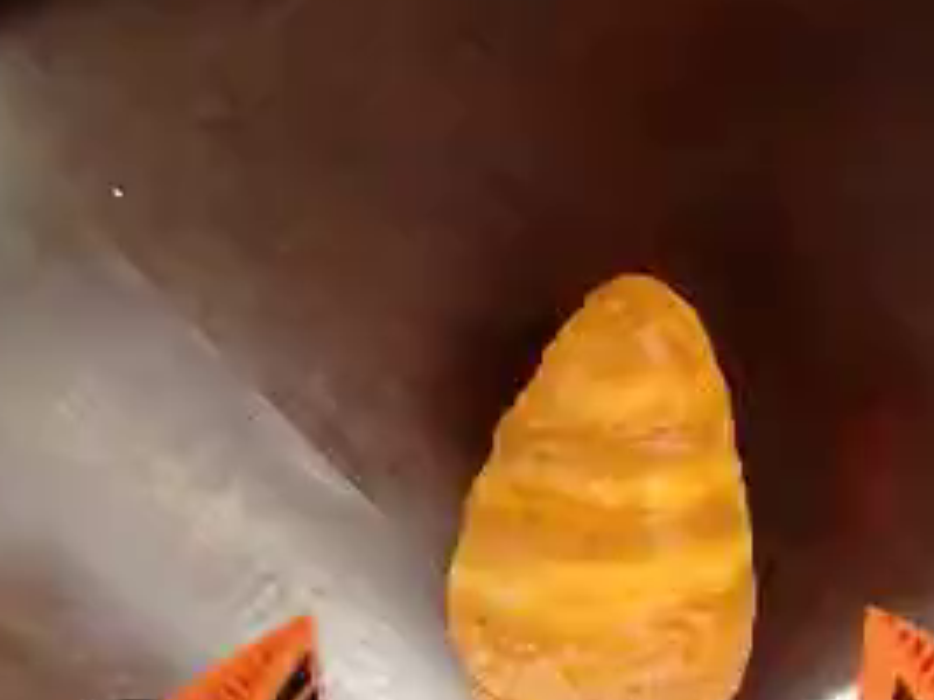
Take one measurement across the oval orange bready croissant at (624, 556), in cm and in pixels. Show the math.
Physical size ~ 6.2 cm
Endpoints: (456, 556), (750, 556)
Apparent size = 750 - 456 = 294 px
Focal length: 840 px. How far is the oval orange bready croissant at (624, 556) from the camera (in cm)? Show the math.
Distance = focal length * physical size / apparent size = 840 * 6.2 / 294 = 17.7 cm
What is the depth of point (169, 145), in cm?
18.1
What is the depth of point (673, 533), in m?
0.164
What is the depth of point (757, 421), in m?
0.190
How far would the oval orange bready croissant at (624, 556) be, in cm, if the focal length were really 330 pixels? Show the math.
Distance = focal length * physical size / apparent size = 330 * 6.2 / 294 = 7.0 cm
